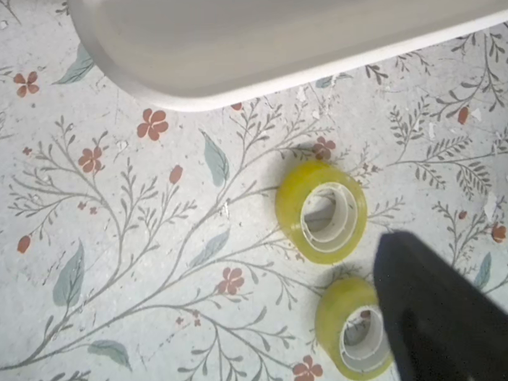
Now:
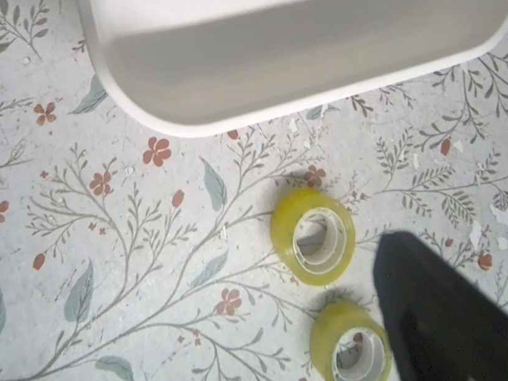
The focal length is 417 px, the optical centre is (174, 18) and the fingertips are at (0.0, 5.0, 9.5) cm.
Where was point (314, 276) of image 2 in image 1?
[321, 254]
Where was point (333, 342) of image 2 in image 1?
[341, 320]
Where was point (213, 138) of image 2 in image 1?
[215, 110]
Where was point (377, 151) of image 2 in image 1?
[390, 121]
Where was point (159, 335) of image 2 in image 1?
[157, 317]
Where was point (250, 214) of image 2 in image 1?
[254, 189]
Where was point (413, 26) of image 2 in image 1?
out of view
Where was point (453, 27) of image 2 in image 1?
out of view
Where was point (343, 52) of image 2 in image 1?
[359, 15]
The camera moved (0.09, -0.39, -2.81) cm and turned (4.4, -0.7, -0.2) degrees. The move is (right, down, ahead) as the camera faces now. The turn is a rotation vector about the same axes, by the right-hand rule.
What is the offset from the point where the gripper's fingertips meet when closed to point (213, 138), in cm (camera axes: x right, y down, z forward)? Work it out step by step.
Same point in image 1: (215, 110)
Lens distortion: small
Corrected for the turn = (215, 110) rotated by (-4.4, 0.7, 0.2) degrees = (221, 145)
Parallax in x = 221 - 213 = 8 px, too small to triangulate
Depth ≈ 25.7 cm
Right of the camera ≈ 2.4 cm
Down from the camera ≈ 6.9 cm
From the fingertips = (right, down, depth) - fingertips = (2.4, 6.9, 25.7) - (0.0, 5.0, 9.5) = (2.4, 1.9, 16.2) cm
Between the fingers? no
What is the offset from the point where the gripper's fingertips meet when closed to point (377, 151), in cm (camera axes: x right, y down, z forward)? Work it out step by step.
Same point in image 1: (390, 121)
Lens distortion: small
Corrected for the turn = (390, 121) rotated by (-4.4, 0.7, 0.2) degrees = (401, 157)
Parallax in x = 401 - 377 = 24 px
Pixels from centre = 401 - 174 = 227 px
Depth = (focal length · move right - pixels from centre · move ahead) / parallax = (417 · 0.09 - 227 · (-2.81)) / 24 = (37.53 - (-637.87)) / 24 = 675.4 / 24 = 28.1 cm
Right of the camera ≈ 13.7 cm
Down from the camera ≈ 8.4 cm
From the fingertips = (right, down, depth) - fingertips = (13.7, 8.4, 28.1) - (0.0, 5.0, 9.5) = (13.7, 3.4, 18.6) cm
Between the fingers? no
